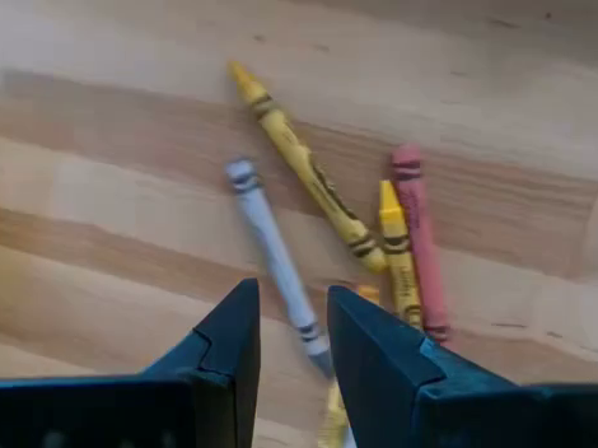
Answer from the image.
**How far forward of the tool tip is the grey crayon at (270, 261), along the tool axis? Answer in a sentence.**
Along the tool axis, the grey crayon at (270, 261) sits beyond the tool tip by 50mm.

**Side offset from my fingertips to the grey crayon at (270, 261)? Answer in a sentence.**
The horizontal offset in the image from the tool tip to the grey crayon at (270, 261) is 8mm left.

